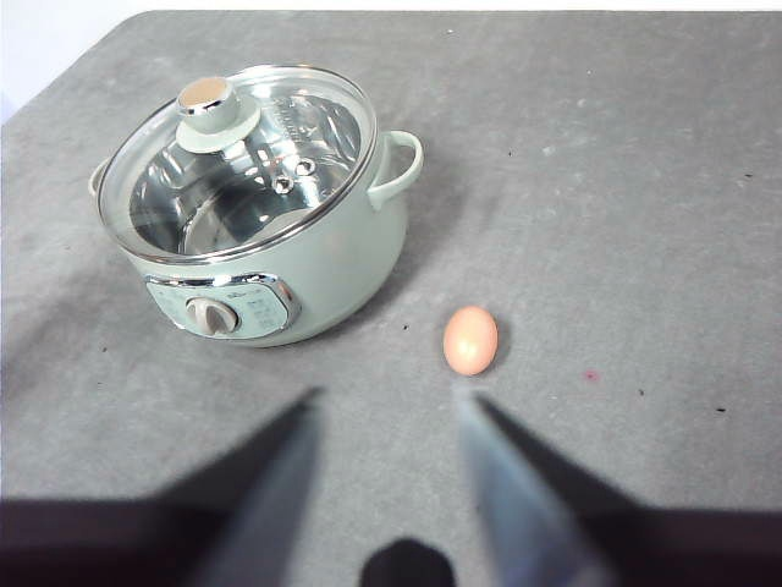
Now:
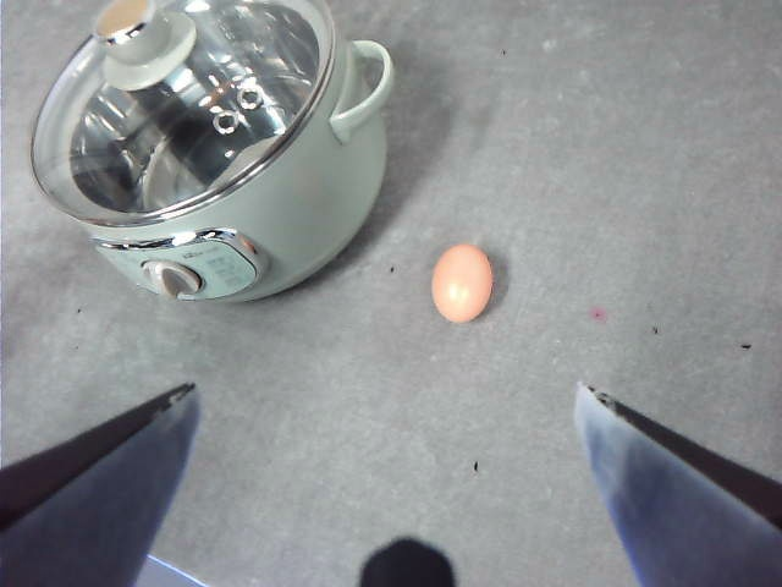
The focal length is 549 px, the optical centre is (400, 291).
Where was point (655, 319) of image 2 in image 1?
[641, 383]
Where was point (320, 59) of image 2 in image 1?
[362, 143]
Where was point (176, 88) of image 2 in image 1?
[228, 156]
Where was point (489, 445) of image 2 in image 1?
hidden
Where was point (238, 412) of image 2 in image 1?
hidden
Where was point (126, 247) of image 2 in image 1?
[174, 284]
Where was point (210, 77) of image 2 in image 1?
[260, 152]
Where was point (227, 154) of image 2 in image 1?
[262, 218]
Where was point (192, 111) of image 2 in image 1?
[238, 178]
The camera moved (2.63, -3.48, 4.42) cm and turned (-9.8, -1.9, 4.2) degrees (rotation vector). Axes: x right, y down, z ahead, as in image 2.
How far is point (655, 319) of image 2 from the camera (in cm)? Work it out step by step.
Same point in image 1: (641, 383)
Lens distortion: small
Corrected for the turn = (641, 383) rotated by (9.8, 1.9, -4.2) degrees = (663, 270)
Shift in y = 270 - 319 = -49 px
Pixels from centre = 270 - 291 = -21 px
Depth = (focal length * move down - pixels from centre * move ahead) / shift = (549 * (-3.48) - (-21) * 4.42) / (-49) = (-1910.52 - (-92.82)) / (-49) = -1817.7 / (-49) = 37.1 cm
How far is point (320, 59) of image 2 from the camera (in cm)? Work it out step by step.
Same point in image 1: (362, 143)
Lens distortion: small
Corrected for the turn = (362, 143) rotated by (9.8, 1.9, -4.2) degrees = (363, 40)
Shift in x = 363 - 320 = 43 px
Pixels from centre = 363 - 400 = -37 px
Depth = (focal length * move right - pixels from centre * move ahead) / shift = (549 * 2.63 - (-37) * 4.42) / 43 = (1443.87 - (-163.54)) / 43 = 1607.41 / 43 = 37.4 cm
